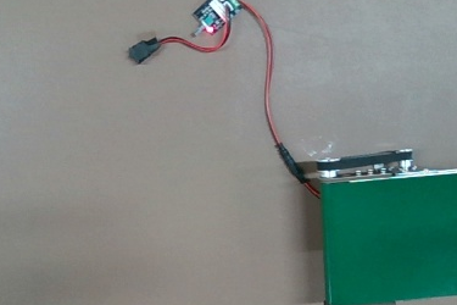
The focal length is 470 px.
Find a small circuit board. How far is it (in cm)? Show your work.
Position in the image: (217, 11)
Edges: (203, 3), (224, 25)
Size in pixels = √((224 - 203)² + (25 - 3)²) = 30 px
Real size ≈ 3.6 cm
Distance = focal length · real size / size in pixels = 470 · 3.6 / 30 = 56.4 cm
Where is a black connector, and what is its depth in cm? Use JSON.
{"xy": [141, 50], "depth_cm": 57.0}
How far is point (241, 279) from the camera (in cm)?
62.7
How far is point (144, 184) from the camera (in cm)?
60.8
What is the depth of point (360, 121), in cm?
59.7
